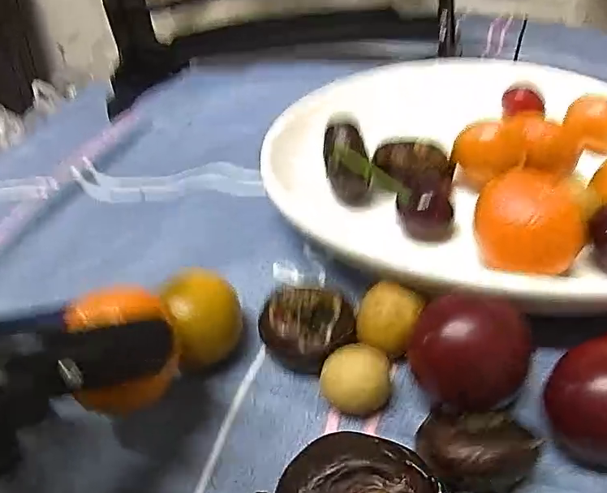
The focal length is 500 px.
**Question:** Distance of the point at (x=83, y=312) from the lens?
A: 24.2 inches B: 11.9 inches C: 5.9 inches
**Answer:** C

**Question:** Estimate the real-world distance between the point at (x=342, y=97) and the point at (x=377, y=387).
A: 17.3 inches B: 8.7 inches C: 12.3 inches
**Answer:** B

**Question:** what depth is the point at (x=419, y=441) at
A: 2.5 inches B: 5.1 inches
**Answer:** B

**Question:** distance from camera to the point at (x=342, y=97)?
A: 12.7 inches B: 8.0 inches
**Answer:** A

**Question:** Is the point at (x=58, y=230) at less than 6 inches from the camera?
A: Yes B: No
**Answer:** B

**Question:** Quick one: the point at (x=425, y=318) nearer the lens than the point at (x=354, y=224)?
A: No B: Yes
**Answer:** B

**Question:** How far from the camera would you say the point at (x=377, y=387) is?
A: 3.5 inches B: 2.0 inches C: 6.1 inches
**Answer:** C

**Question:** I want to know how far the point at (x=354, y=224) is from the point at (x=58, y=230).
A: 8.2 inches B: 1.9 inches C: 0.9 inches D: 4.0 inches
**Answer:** A

